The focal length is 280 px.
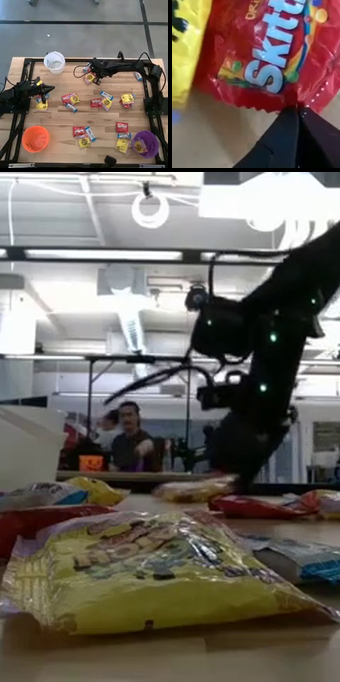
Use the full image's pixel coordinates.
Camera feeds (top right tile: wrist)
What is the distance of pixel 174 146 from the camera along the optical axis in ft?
0.40

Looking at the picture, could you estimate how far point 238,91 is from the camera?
11.0 centimetres

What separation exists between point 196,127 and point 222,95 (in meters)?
0.02

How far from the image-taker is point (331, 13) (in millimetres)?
109

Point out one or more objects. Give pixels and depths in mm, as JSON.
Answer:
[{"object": "red candy packet", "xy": [293, 19], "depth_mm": 107}]

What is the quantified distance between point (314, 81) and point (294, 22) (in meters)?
0.03

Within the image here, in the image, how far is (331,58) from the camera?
11.0 centimetres

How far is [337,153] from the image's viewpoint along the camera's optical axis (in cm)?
6.8

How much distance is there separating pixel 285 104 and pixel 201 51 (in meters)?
0.04

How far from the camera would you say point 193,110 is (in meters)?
0.12

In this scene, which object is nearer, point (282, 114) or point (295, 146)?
point (295, 146)

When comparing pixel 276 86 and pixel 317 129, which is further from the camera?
pixel 276 86

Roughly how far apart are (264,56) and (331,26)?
30mm

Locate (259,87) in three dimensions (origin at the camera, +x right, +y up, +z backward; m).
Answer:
(0.002, -0.001, -0.109)

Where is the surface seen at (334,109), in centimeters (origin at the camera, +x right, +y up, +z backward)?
(4.1, -1.3, -14.3)

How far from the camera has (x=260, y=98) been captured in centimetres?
11.0

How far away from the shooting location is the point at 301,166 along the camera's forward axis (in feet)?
0.29

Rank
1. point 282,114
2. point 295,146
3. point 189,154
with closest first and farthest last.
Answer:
1. point 295,146
2. point 282,114
3. point 189,154
